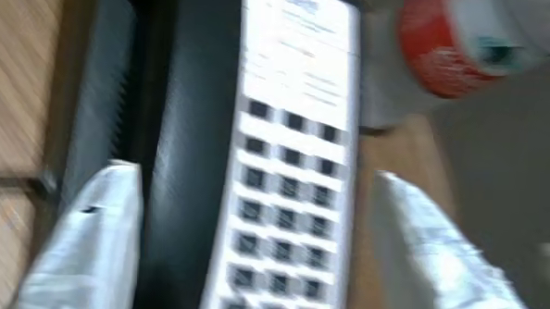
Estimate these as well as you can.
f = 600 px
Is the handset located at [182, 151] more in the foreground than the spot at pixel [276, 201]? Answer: Yes.
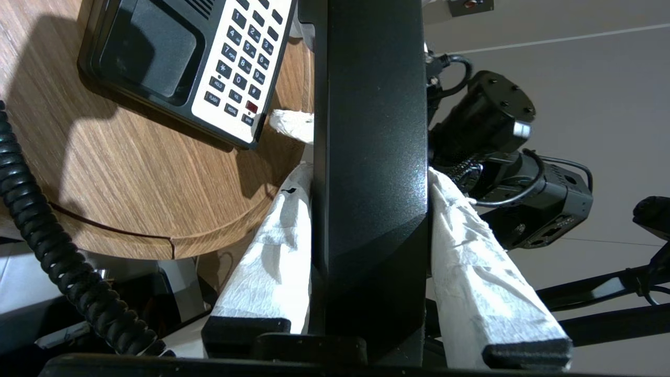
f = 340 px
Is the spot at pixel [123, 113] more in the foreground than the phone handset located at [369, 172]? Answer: No.
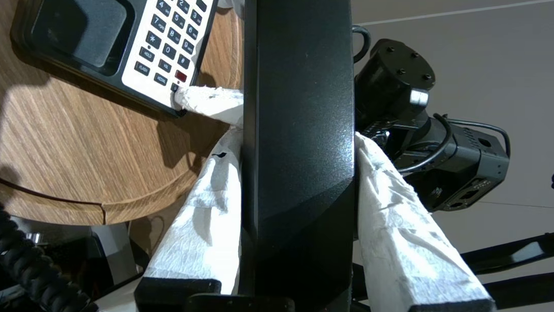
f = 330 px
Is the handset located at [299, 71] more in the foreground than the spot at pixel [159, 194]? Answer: Yes.
